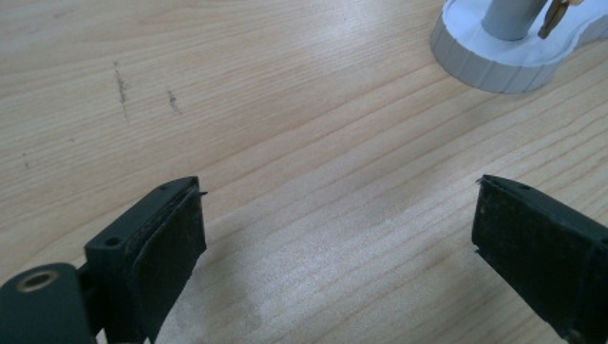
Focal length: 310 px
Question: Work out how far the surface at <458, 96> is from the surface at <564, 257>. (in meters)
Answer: 0.092 m

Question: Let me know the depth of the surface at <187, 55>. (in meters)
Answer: 0.155 m

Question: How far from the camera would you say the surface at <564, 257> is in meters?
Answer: 0.064 m

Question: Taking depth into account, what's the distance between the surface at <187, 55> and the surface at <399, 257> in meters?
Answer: 0.135 m

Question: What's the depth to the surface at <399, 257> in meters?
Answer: 0.106 m

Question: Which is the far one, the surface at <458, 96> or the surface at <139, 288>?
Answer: The surface at <458, 96>

